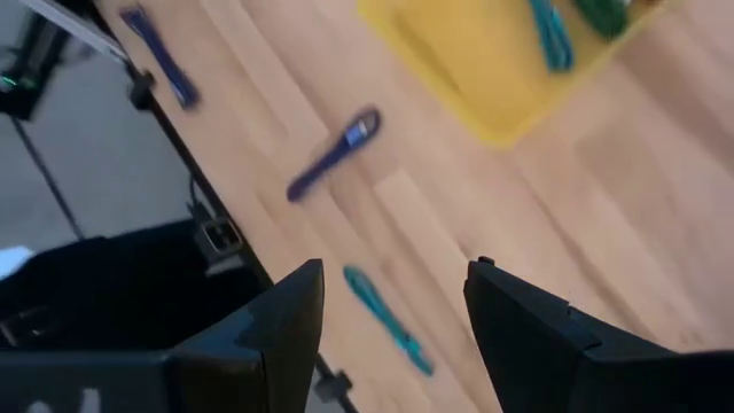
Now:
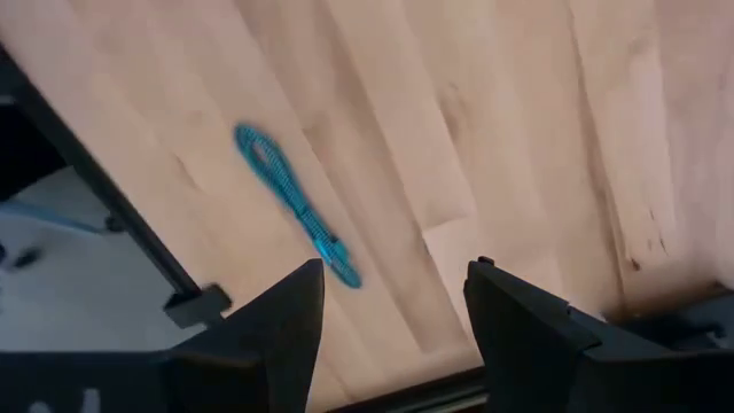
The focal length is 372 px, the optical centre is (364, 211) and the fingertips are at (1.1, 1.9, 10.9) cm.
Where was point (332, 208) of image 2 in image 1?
[404, 315]
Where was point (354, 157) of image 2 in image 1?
[412, 281]
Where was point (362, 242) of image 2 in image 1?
[429, 339]
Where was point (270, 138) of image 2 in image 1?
[361, 273]
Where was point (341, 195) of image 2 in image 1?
[408, 306]
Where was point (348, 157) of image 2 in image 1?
[407, 282]
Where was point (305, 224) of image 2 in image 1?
[388, 326]
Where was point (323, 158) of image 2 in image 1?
[393, 283]
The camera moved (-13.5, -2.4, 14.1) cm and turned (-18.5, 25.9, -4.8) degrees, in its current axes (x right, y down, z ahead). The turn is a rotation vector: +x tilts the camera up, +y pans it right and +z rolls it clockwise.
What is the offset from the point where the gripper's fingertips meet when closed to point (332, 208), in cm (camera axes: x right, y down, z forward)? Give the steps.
Same point in image 1: (404, 315)
Lens distortion: small
With the camera's turn undone = (404, 315) rotated by (18.5, -25.9, 4.8) degrees = (227, 188)
Shift in x = 227 - 332 = -105 px
Pixels from centre = 227 - 364 = -137 px
Depth = (focal length * move right - pixels from centre * move ahead) / shift = (372 * (-13.5) - (-137) * 14.1) / (-105) = (-5022 - (-1931.7)) / (-105) = -3090.3 / (-105) = 29.4 cm
Right of the camera = (x - centre x) * depth / focal length = (332 - 364) * 29.4 / 372 = -2.5 cm
Down from the camera = (y - centre y) * depth / focal length = (208 - 211) * 29.4 / 372 = -0.2 cm
Offset = (right, down, depth) - fingertips = (-2.5, -0.2, 29.4) - (1.1, 1.9, 10.9) = (-3.6, -2.1, 18.5) cm
Would closing now pinch that exact spot? no
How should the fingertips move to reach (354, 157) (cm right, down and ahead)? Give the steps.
Same point in image 1: (412, 281)
Lens distortion: small
With the camera's turn undone = (412, 281) rotated by (18.5, -25.9, 4.8) degrees = (237, 155)
Shift in x = 237 - 354 = -117 px
Pixels from centre = 237 - 364 = -127 px
Depth = (focal length * move right - pixels from centre * move ahead) / shift = (372 * (-13.5) - (-127) * 14.1) / (-117) = (-5022 - (-1790.7)) / (-117) = -3231.3 / (-117) = 27.6 cm
Right of the camera = (x - centre x) * depth / focal length = (354 - 364) * 27.6 / 372 = -0.7 cm
Down from the camera = (y - centre y) * depth / focal length = (157 - 211) * 27.6 / 372 = -4.0 cm
Offset = (right, down, depth) - fingertips = (-0.7, -4.0, 27.6) - (1.1, 1.9, 10.9) = (-1.8, -5.9, 16.7) cm
Would closing now pinch that exact spot? no
